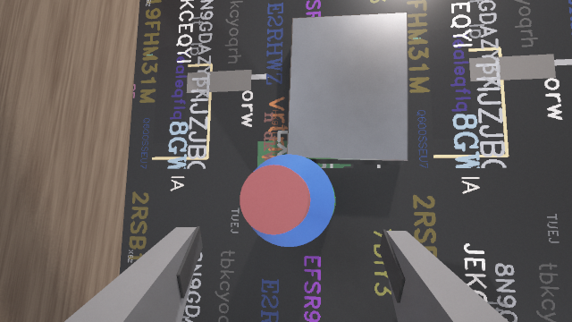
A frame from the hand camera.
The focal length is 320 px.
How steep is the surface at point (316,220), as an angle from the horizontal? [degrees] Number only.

65

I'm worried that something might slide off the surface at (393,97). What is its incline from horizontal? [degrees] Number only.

0

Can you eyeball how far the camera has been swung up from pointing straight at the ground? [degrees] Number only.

12

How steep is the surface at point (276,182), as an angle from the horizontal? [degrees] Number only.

0

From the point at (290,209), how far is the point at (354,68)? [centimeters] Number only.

15

